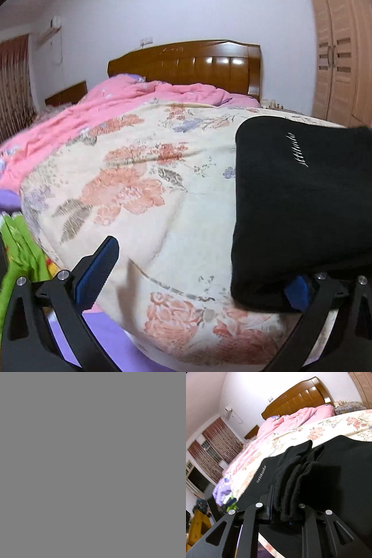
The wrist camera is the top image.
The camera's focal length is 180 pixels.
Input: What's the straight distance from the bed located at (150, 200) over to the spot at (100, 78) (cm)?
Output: 257.0
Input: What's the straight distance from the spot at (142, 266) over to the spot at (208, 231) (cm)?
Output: 6.2
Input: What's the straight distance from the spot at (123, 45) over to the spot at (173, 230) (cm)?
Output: 241.3
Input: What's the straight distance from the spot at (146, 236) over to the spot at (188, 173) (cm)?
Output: 10.1
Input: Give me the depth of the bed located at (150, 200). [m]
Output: 0.178
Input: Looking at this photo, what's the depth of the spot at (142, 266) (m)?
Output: 0.122
